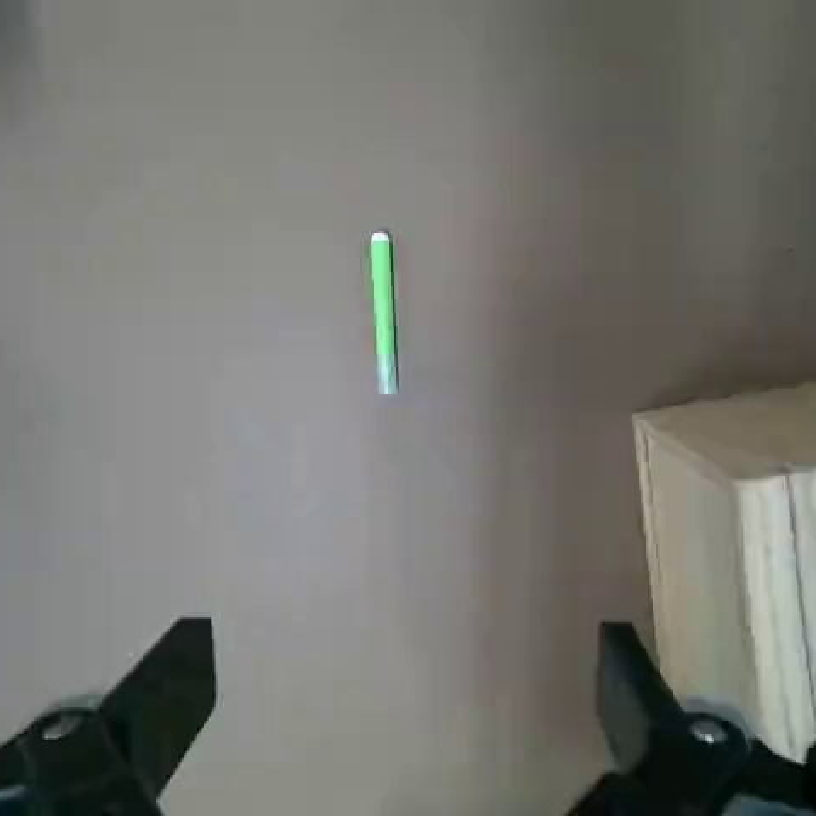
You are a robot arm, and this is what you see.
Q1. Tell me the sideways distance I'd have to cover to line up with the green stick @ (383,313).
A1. My estimate is 51 millimeters to the left.

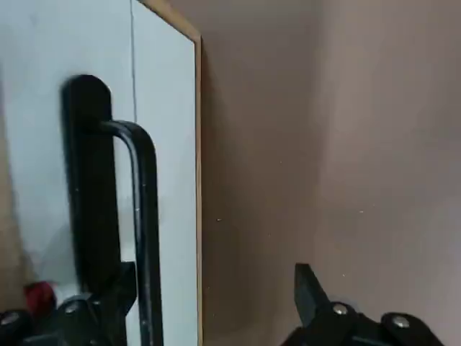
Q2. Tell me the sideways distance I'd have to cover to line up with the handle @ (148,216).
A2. My estimate is 27 millimeters to the left.

